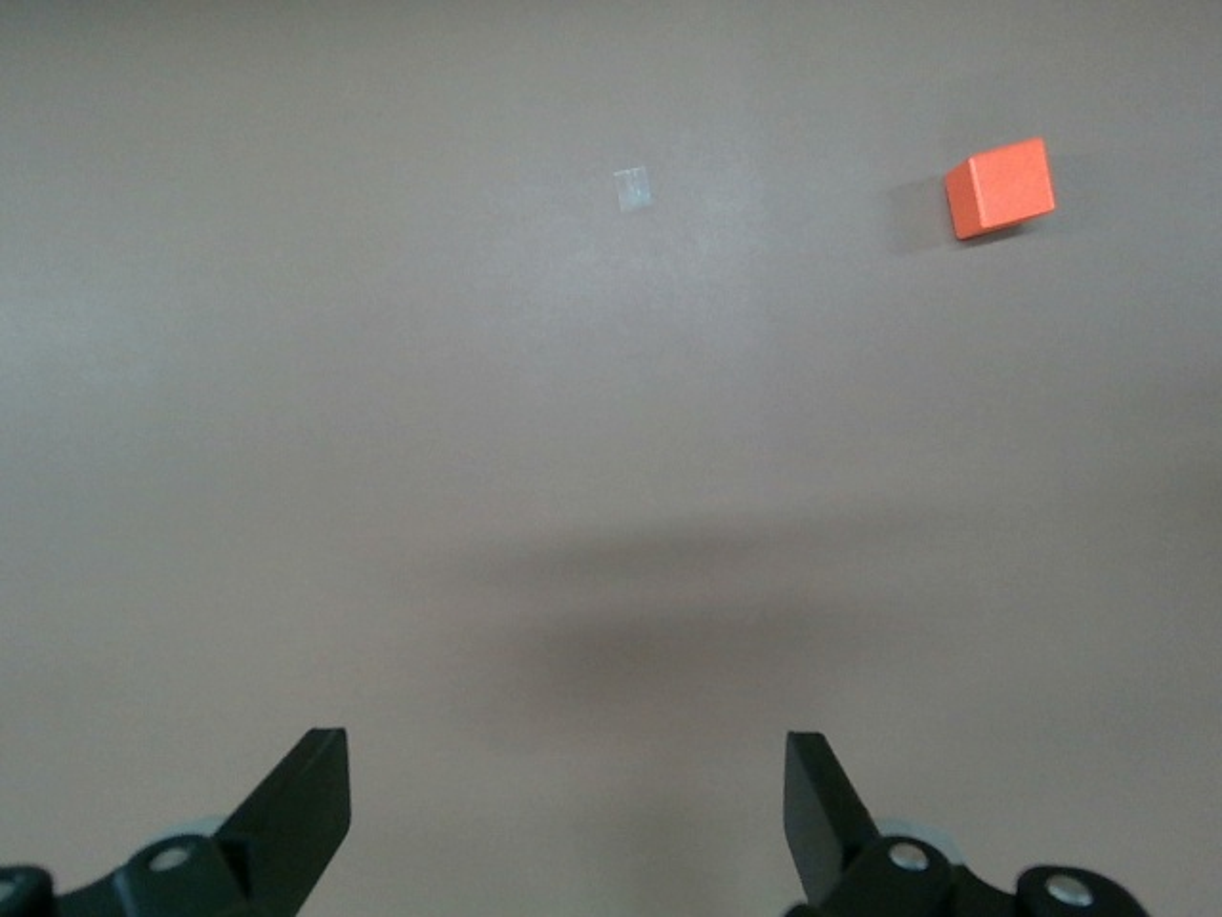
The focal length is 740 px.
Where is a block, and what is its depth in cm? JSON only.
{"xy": [999, 190], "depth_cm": 49.5}
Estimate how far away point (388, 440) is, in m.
0.598
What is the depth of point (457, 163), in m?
0.563
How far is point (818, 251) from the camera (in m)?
0.553
